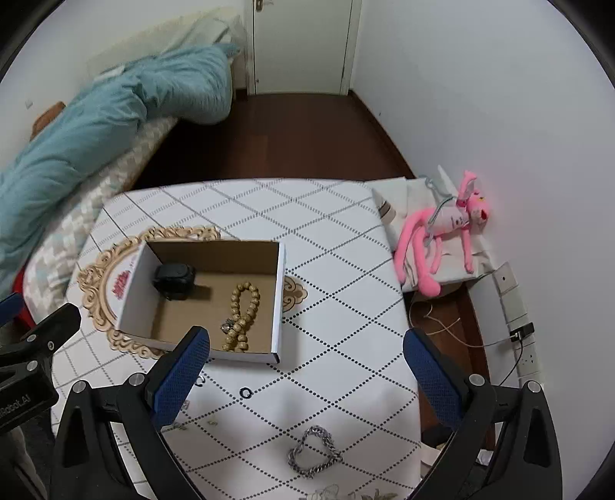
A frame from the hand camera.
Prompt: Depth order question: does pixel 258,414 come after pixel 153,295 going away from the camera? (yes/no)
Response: no

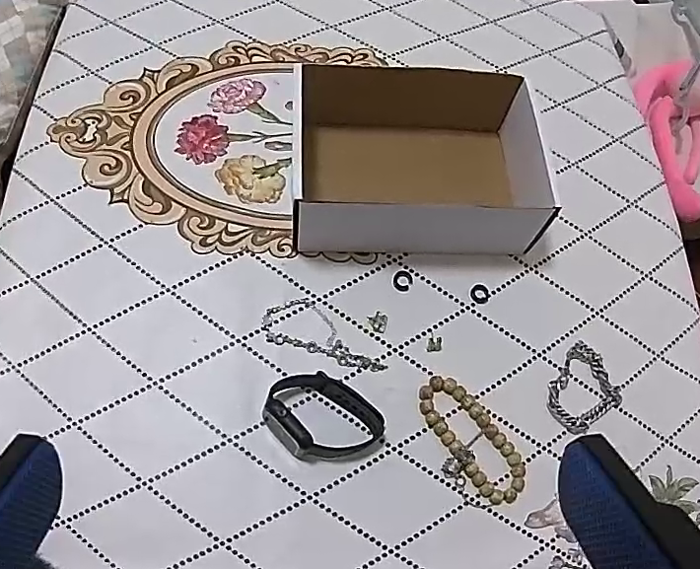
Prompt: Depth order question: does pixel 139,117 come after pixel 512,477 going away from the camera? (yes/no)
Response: yes

